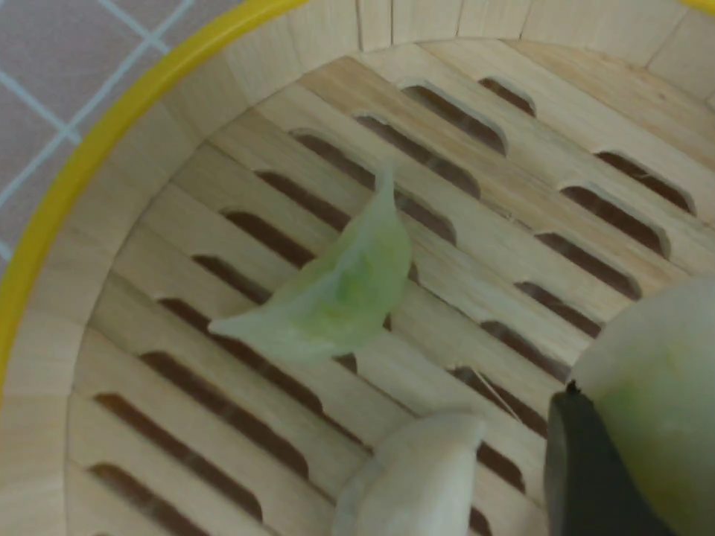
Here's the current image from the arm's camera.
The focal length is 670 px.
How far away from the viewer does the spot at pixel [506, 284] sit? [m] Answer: ~0.173 m.
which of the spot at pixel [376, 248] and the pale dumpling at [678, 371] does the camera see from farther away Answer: The spot at pixel [376, 248].
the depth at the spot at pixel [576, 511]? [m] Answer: ~0.080 m.
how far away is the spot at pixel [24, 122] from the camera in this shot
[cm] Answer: ~22.5 cm.
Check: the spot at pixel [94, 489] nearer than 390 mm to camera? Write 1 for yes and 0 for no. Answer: 1
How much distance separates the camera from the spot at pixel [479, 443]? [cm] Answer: ~16.4 cm.
